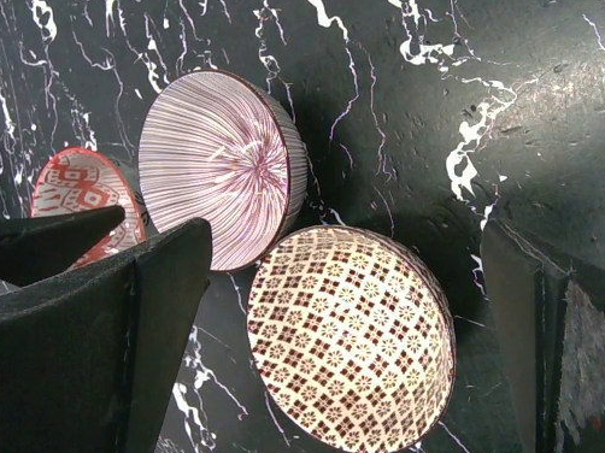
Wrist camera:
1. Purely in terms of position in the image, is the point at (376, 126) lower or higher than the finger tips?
higher
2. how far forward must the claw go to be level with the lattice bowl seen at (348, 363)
about 9 mm
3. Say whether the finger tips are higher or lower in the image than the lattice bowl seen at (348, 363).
higher
